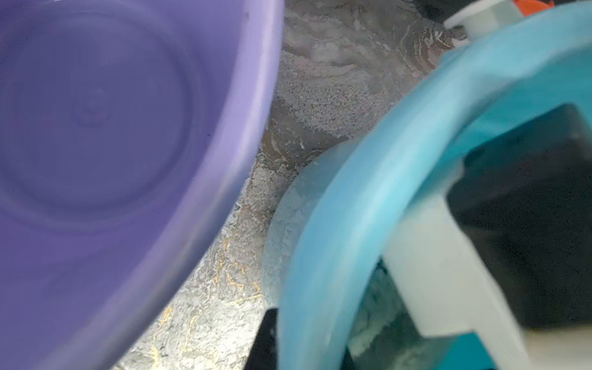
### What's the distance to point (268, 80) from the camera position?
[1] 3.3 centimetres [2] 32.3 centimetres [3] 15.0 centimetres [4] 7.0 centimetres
4

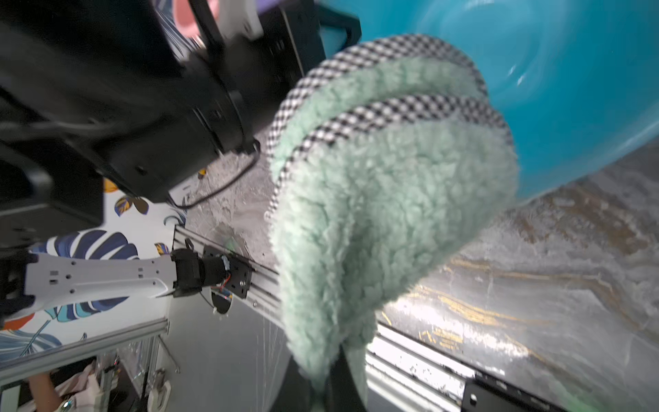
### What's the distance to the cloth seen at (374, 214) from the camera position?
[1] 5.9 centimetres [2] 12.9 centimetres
1

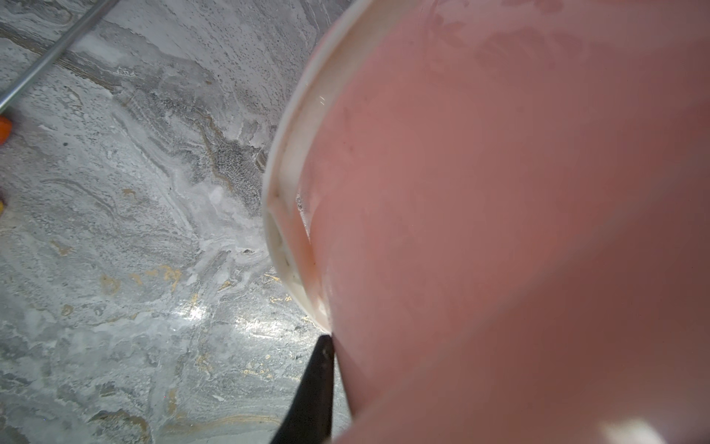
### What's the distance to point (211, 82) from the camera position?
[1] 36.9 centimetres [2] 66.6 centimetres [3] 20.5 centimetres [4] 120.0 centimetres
3

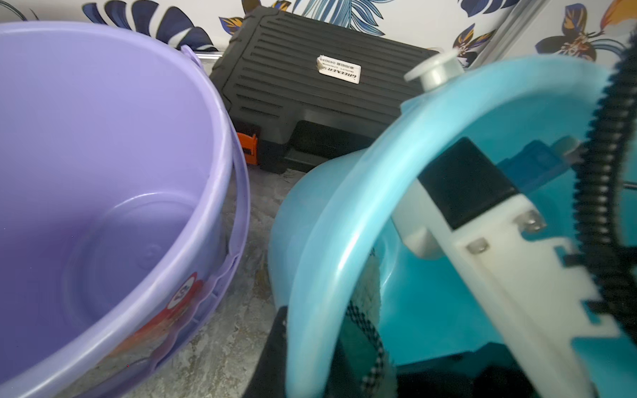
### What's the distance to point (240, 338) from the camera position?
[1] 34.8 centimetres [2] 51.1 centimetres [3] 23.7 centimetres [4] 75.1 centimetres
3

